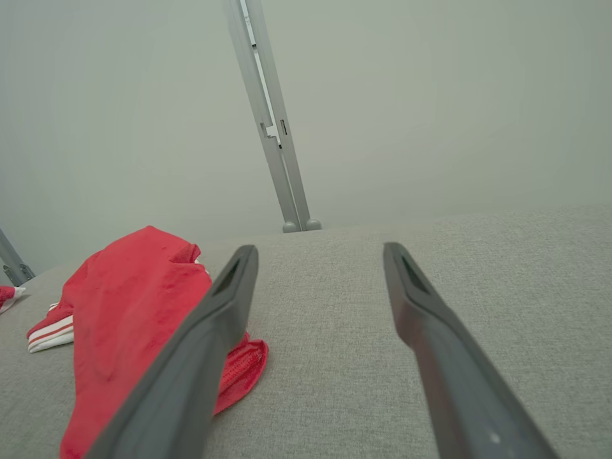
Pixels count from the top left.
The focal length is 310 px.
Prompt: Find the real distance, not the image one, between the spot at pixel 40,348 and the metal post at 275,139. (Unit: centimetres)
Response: 59.3 centimetres

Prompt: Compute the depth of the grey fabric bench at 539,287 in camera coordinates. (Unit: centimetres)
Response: 28.1 centimetres

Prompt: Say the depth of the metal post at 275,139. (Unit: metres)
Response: 0.767 metres

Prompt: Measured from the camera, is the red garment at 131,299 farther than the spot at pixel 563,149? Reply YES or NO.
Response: NO

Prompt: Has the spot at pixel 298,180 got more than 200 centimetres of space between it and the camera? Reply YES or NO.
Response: NO

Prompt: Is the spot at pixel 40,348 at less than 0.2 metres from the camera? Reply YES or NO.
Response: NO

